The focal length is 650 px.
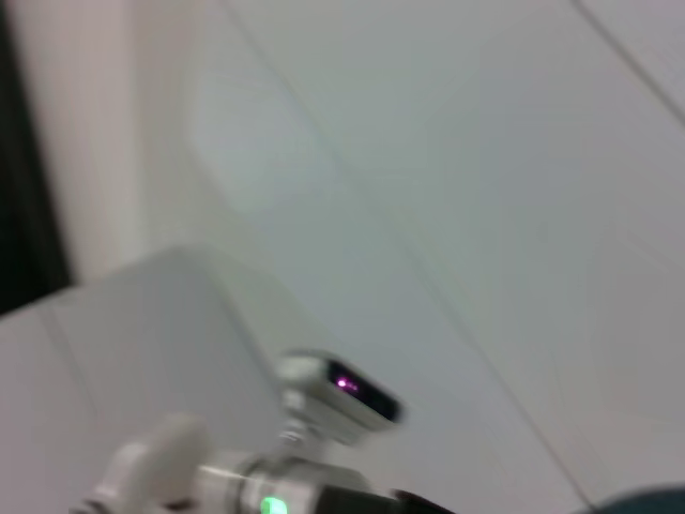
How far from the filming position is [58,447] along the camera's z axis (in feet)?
4.71

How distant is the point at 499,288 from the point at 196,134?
689mm

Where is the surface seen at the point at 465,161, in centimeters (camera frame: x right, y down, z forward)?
(11.5, -9.7, 64.7)

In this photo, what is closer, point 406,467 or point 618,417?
point 618,417

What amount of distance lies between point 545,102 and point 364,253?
0.40 m

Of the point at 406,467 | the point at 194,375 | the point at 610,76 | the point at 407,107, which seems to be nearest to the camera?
the point at 610,76

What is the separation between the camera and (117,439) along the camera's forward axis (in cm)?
146.6

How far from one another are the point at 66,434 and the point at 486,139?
1.23 meters

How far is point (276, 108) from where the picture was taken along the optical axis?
2.935 ft

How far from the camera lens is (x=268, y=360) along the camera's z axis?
154.6 cm

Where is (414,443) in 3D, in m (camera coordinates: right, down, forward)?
(0.104, 0.296, 1.039)

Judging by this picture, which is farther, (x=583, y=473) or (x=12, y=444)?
(x=12, y=444)

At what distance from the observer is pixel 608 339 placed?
0.61 meters

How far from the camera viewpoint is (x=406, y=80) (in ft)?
2.17

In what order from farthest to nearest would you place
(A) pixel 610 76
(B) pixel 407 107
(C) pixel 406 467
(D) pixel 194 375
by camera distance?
(D) pixel 194 375 → (C) pixel 406 467 → (B) pixel 407 107 → (A) pixel 610 76

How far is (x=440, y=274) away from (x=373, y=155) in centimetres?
16.2

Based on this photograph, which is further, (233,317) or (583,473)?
(233,317)

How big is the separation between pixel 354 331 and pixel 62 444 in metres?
0.81

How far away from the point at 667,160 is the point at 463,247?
26.2 centimetres

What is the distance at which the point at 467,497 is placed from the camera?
3.205ft

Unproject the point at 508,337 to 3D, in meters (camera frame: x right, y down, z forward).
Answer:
(0.177, 0.088, 0.722)

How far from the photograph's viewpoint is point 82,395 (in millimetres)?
1485

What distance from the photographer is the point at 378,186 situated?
78.7 cm
